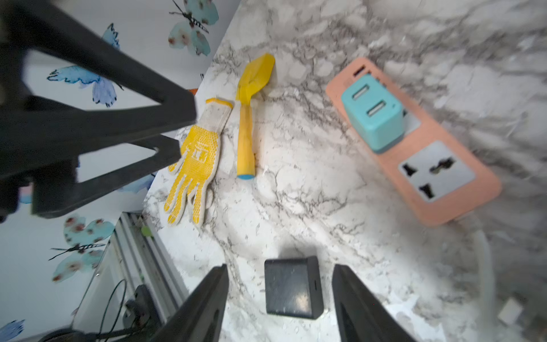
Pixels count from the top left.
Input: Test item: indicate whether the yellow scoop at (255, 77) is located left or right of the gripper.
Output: My answer: left.
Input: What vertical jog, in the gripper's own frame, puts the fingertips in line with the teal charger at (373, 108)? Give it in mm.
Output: The gripper should go 63 mm up.
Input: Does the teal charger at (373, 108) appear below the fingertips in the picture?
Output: No.
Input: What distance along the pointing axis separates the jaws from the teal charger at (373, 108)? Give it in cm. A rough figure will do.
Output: About 8 cm, forward only.
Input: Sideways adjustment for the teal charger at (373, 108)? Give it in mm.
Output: Probably 68 mm right.
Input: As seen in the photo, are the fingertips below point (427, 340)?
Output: No.
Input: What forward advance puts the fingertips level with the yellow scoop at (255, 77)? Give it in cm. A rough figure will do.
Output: The yellow scoop at (255, 77) is 25 cm ahead.
